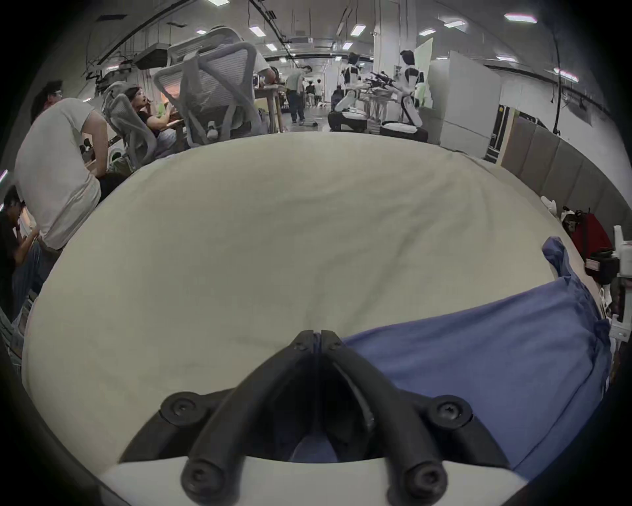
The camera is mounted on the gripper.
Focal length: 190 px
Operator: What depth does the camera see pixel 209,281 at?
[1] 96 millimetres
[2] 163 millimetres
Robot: 2
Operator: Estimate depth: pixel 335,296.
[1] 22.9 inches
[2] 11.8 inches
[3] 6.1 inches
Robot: 3
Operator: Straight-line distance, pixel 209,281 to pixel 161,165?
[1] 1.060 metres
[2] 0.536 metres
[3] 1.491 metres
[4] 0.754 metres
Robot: 4
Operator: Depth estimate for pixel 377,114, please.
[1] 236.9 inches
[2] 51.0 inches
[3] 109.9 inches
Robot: 3
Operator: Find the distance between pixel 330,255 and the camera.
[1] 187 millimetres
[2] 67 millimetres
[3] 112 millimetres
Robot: 1
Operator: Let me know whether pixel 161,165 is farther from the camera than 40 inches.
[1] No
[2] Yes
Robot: 1
